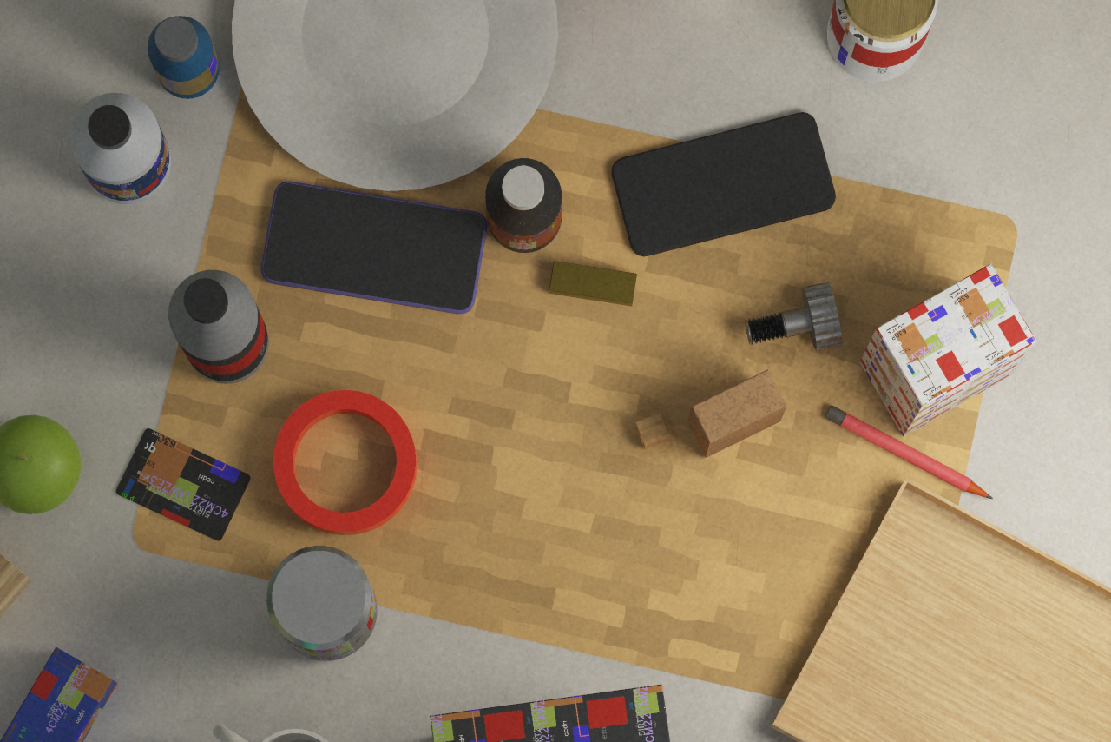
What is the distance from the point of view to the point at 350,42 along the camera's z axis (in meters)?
3.183

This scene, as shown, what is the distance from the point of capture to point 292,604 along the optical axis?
3.017 metres

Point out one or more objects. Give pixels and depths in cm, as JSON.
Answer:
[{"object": "cube", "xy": [652, 431], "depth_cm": 312.6}, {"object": "phone", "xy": [374, 248], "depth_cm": 315.7}]

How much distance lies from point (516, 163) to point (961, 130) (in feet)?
1.132

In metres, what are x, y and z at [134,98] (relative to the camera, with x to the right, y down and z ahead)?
(-0.304, -0.196, 3.086)

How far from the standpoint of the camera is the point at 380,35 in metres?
3.184

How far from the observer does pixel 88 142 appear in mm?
3065

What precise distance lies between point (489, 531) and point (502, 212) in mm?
239

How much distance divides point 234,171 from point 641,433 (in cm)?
36.1

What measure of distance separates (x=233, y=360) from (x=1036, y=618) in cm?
61.5

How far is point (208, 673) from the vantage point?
10.238 ft

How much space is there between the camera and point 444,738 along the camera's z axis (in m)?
2.905

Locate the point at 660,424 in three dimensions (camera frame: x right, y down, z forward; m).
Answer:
(0.076, 0.039, 3.127)

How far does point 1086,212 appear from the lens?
3169 millimetres

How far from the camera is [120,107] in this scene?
3068mm
